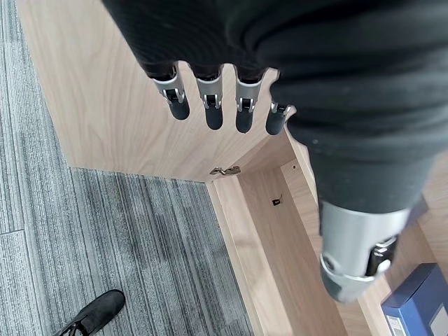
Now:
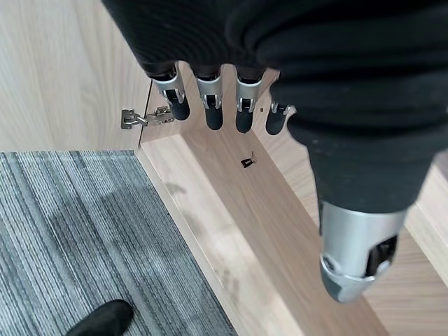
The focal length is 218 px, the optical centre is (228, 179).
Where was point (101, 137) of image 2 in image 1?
[194, 174]
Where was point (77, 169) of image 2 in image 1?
[173, 188]
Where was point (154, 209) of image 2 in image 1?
[211, 222]
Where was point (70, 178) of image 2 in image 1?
[169, 193]
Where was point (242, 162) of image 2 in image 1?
[273, 201]
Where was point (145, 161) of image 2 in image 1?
[212, 189]
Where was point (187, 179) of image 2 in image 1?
[236, 208]
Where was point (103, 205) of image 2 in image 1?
[184, 214]
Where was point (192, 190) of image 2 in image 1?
[238, 216]
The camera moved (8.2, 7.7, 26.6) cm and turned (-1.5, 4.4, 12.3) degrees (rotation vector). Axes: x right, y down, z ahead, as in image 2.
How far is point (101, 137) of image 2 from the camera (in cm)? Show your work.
Same point in image 1: (194, 174)
Lens distortion: small
Without the rotation = (194, 174) rotated by (1.5, -4.4, -12.3) degrees = (176, 177)
Shift in x = 176 − 101 = 75 px
Pixels from centre = 176 − 228 = -52 px
Depth = (focal length × move right − pixels from centre × move ahead) ÷ shift = (218 × 8.2 − (-52) × 26.6) ÷ 75 = (1787.6 − (-1383.2)) ÷ 75 = 3170.8 ÷ 75 = 42.3 cm
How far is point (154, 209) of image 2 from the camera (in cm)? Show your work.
Same point in image 1: (211, 222)
Lens distortion: small
Without the rotation = (211, 222) rotated by (1.5, -4.4, -12.3) degrees = (203, 221)
Shift in x = 203 − 154 = 49 px
Pixels from centre = 203 − 228 = -25 px
Depth = (focal length × move right − pixels from centre × move ahead) ÷ shift = (218 × 8.2 − (-25) × 26.6) ÷ 49 = (1787.6 − (-665)) ÷ 49 = 2452.6 ÷ 49 = 50.1 cm
